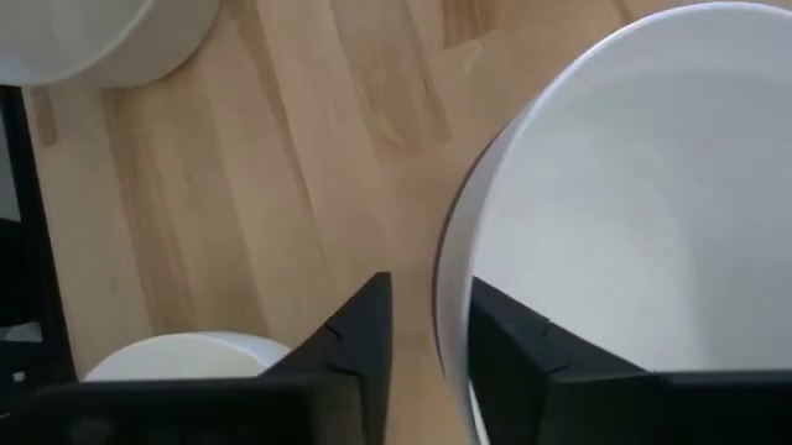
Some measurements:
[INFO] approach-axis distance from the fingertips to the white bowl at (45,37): 0.21 m
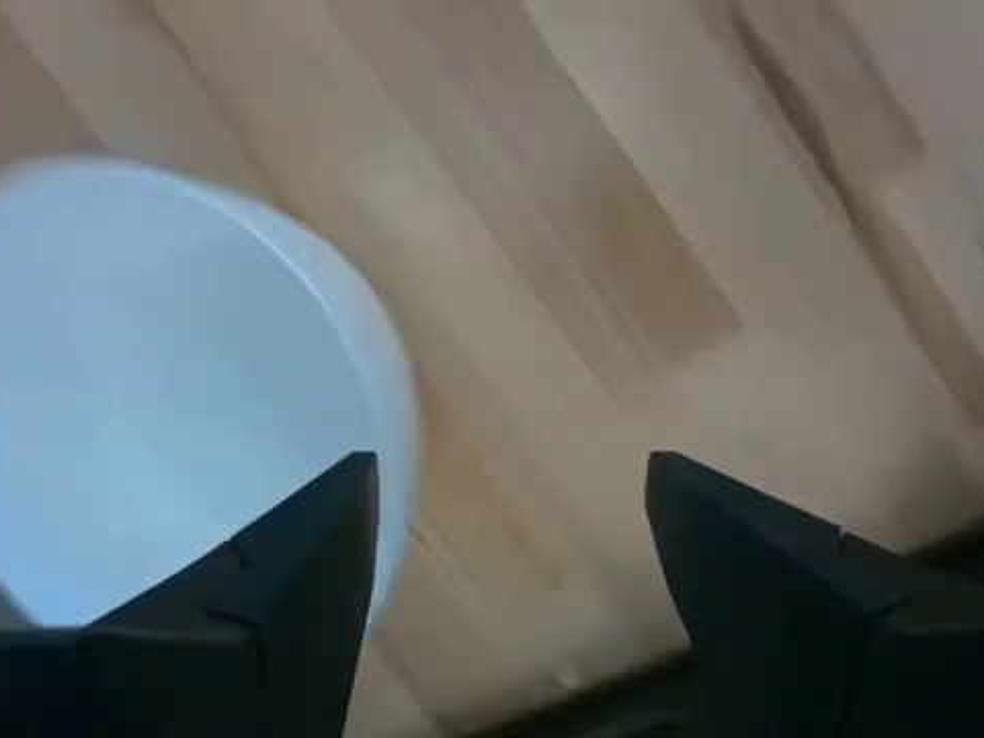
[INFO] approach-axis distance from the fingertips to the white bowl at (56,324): 0.09 m
